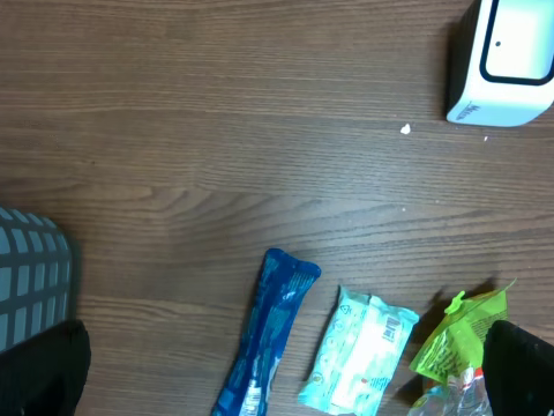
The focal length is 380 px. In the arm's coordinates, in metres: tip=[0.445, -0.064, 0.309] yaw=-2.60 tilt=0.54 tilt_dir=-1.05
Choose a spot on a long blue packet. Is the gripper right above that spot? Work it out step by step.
Long blue packet: at (291, 275)
Going straight down, the gripper lands at: (275, 266)
Offset right in the picture ≈ 0.016 m
Offset up in the picture ≈ -0.008 m
Picture right, in the arm's axes = (cos(yaw), sin(yaw)) = (cos(-2.60), sin(-2.60)) = (-0.857, -0.516)
Picture up, in the arm's axes = (-sin(yaw), cos(yaw)) = (0.516, -0.857)
Move = offset right × picture right + offset up × picture up = 0.016 × (-0.857, -0.516) + (-0.008) × (0.516, -0.857) = (-0.018, -0.001) m
Target = tip + move = (0.445, -0.064) + (-0.018, -0.001) = (0.427, -0.065) m
Distance to move = √((-0.018)² + (-0.001)²) = 0.018 m
Lined up (within 0.02 m)? 0.018 < 0.02, so yes
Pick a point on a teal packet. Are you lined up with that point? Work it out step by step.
Teal packet: at (369, 327)
Going straight down, the gripper lands at: (275, 266)
Offset right in the picture ≈ 0.095 m
Offset up in the picture ≈ -0.059 m
Picture right, in the arm's axes = (cos(yaw), sin(yaw)) = (cos(-2.60), sin(-2.60)) = (-0.857, -0.516)
Picture up, in the arm's axes = (-sin(yaw), cos(yaw)) = (0.516, -0.857)
Move = offset right × picture right + offset up × picture up = 0.095 × (-0.857, -0.516) + (-0.059) × (0.516, -0.857) = (-0.112, 0.002) m
Target = tip + move = (0.445, -0.064) + (-0.112, 0.002) = (0.333, -0.062) m
Distance to move = √((-0.112)² + 0.002²) = 0.112 m
Lined up (within 0.02 m)? 0.112 ≥ 0.02, so no
